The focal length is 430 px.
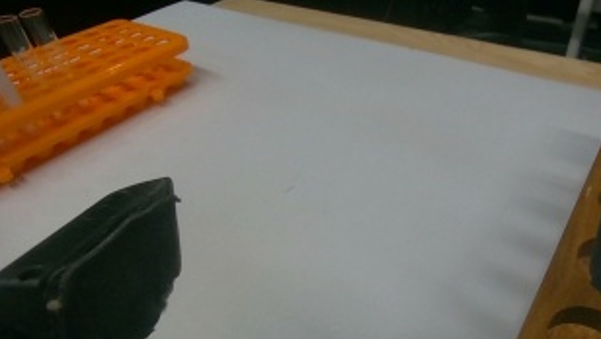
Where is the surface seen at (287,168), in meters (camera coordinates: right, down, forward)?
(-0.008, -0.001, 0.313)

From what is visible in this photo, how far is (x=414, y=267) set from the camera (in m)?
0.229

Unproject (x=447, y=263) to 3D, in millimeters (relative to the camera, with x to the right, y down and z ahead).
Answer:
(82, 52, 227)

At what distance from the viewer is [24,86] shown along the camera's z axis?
0.372 metres

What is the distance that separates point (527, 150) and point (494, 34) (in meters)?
1.832

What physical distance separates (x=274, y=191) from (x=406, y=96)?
158 mm

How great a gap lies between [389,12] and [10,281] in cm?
164.8

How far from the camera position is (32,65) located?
0.347m

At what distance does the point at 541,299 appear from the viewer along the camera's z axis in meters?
0.112

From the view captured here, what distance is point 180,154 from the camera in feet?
1.131

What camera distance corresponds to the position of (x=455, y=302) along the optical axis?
20.8cm

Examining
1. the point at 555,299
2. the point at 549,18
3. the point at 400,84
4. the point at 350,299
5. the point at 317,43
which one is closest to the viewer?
the point at 555,299

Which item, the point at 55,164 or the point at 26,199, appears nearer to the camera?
the point at 26,199

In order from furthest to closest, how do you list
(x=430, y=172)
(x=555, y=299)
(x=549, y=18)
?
(x=549, y=18) > (x=430, y=172) > (x=555, y=299)

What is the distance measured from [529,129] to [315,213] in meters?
0.181

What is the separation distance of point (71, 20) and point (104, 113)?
0.804m

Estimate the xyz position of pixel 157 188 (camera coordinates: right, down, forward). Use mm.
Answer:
(-26, 3, 82)

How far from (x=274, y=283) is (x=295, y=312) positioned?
0.91 inches

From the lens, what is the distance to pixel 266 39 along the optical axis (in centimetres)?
51.2

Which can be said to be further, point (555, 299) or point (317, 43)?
point (317, 43)

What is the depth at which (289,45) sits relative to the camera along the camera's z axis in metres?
0.490

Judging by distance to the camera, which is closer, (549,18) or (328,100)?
(328,100)

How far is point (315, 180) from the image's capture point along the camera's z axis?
0.298m
